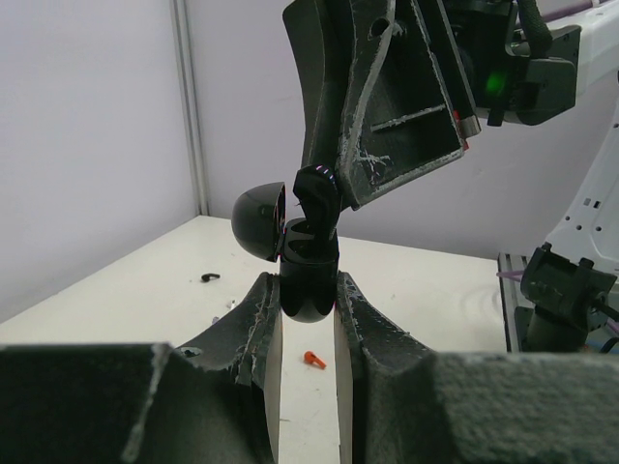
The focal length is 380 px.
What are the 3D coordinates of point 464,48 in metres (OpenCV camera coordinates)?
(0.102, -0.124, 0.249)

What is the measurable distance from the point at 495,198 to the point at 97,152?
763 mm

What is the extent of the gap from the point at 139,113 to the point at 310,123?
73.2cm

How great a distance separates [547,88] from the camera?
254mm

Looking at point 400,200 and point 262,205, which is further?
point 400,200

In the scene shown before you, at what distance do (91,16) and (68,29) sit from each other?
0.181ft

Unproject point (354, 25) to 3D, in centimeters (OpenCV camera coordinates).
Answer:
(1.9, -9.0, 16.1)

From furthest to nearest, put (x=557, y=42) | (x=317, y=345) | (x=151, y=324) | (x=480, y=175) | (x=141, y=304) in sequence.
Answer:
(x=480, y=175), (x=141, y=304), (x=151, y=324), (x=317, y=345), (x=557, y=42)

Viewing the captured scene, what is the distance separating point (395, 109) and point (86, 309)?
0.608m

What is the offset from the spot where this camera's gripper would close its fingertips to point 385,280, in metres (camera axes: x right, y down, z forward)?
(0.133, 0.062, 0.521)

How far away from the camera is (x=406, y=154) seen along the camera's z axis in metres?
0.153

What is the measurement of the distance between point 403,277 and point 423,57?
1.802ft

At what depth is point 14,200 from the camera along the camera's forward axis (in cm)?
57.5

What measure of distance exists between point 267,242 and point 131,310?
1.802 feet

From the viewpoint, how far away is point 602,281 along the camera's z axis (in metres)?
0.412

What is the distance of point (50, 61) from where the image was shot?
0.594 m

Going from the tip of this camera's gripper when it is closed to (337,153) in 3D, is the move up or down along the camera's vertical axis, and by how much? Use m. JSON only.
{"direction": "up", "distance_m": 0.047}

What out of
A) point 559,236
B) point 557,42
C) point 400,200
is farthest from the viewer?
point 400,200

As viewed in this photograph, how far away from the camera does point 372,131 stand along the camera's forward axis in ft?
0.466

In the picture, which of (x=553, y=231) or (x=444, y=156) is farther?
(x=553, y=231)

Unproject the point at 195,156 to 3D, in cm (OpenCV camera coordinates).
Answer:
(-28.2, -19.7, 93.7)

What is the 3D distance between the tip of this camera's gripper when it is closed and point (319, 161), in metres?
0.046

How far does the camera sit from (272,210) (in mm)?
123

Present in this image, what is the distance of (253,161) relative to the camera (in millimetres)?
902

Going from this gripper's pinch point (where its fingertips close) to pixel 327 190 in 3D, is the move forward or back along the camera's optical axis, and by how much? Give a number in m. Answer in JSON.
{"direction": "back", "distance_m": 0.025}

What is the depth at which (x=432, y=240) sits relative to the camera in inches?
32.15

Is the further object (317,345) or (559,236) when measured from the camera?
(317,345)
